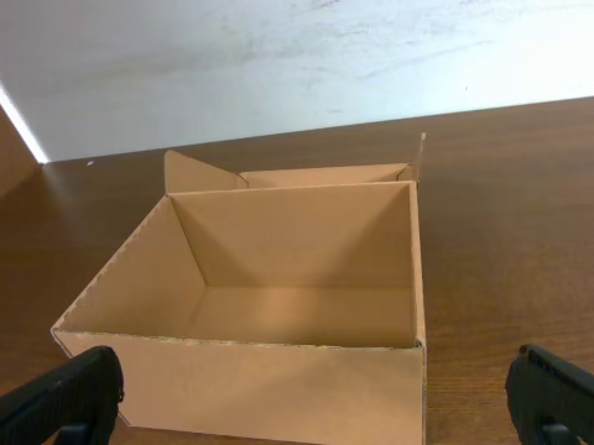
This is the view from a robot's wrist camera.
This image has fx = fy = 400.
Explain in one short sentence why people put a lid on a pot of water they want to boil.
A lid traps heat, so the water boils sooner.
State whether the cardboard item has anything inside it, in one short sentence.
It looks empty.
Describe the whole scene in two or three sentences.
An empty tan cardboard box sits on a dark brown wooden surface in front of a pale wall. Two black gripper fingers show at the lower left and right edges of the photo.
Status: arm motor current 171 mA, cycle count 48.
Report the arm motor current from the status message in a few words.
171 mA
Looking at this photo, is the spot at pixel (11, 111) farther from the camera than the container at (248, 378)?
Yes
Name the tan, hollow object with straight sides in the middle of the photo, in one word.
Box
